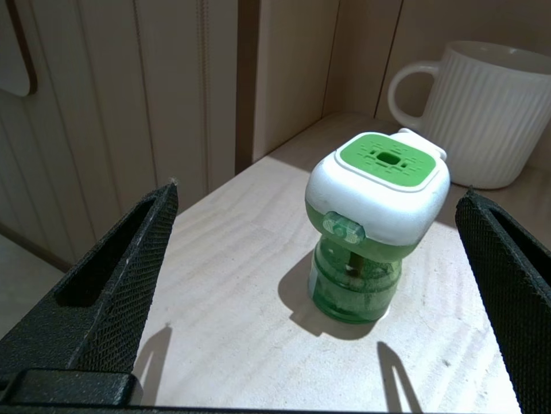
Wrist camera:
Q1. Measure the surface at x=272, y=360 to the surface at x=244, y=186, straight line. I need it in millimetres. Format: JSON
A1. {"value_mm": 140}

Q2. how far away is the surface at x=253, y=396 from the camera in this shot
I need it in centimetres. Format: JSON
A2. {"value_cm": 15.4}

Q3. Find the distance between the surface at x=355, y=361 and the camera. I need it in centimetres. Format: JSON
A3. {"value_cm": 16.9}

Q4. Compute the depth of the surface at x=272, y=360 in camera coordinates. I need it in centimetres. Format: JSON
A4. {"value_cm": 16.7}

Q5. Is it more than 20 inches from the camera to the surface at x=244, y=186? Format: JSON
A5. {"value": false}

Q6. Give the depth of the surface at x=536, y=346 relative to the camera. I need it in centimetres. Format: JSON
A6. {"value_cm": 7.9}

